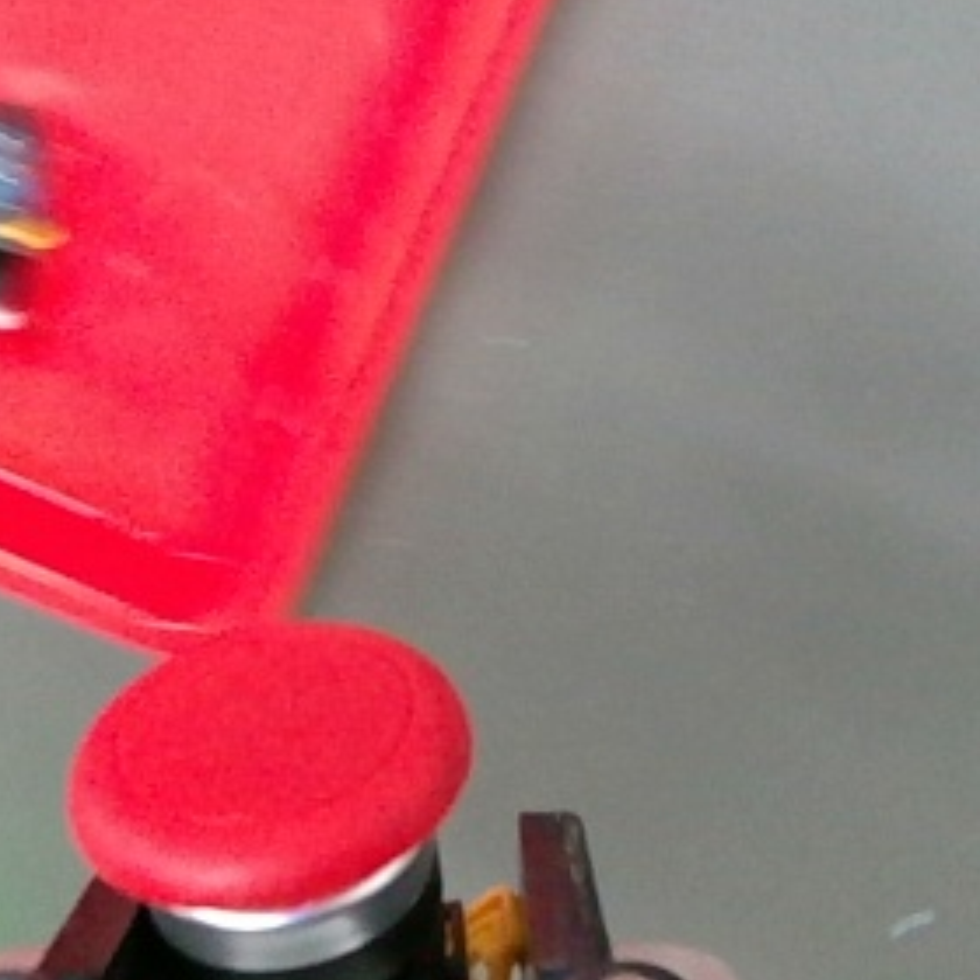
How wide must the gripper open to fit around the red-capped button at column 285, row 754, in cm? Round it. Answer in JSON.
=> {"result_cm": 4}
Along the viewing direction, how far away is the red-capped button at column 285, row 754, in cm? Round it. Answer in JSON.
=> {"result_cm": 12}
